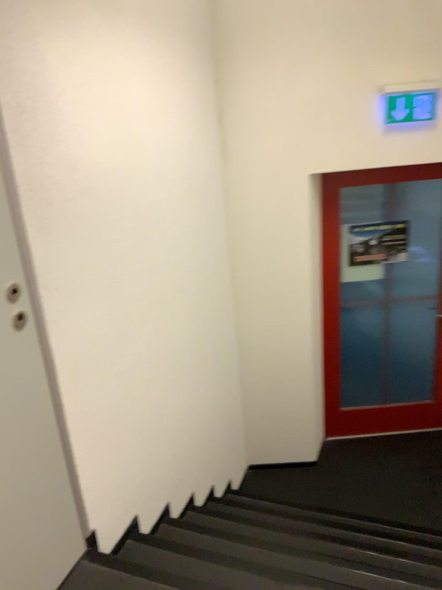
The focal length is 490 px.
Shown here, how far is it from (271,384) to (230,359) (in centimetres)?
52

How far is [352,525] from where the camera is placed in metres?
2.71

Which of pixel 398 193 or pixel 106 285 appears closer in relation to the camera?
pixel 106 285

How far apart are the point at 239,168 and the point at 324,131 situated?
1.75 ft

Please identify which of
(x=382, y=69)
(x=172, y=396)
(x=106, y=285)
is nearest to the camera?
(x=106, y=285)

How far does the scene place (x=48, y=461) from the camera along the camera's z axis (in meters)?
1.53

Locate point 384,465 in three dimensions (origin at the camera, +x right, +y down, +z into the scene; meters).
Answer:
(1.19, 1.28, 3.58)

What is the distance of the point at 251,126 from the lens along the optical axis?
2.86m

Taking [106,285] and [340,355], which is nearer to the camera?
[106,285]

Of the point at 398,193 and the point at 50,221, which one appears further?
the point at 398,193

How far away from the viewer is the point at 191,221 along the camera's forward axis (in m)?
2.43

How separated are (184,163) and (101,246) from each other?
29.9 inches

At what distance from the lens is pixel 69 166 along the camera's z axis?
1.56 m

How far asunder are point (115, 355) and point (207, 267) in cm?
94

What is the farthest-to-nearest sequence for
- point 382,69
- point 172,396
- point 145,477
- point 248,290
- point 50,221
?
point 248,290 > point 382,69 > point 172,396 > point 145,477 > point 50,221

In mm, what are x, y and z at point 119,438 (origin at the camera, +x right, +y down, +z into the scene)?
(-388, 577, 1910)

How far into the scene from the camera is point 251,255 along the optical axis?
3.10 meters

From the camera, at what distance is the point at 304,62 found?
275cm

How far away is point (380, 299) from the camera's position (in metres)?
3.57

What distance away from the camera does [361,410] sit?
12.7ft

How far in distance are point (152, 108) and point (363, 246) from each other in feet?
6.42

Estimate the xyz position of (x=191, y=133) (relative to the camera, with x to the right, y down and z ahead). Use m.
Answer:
(-0.14, -0.74, 2.37)

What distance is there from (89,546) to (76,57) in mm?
1646
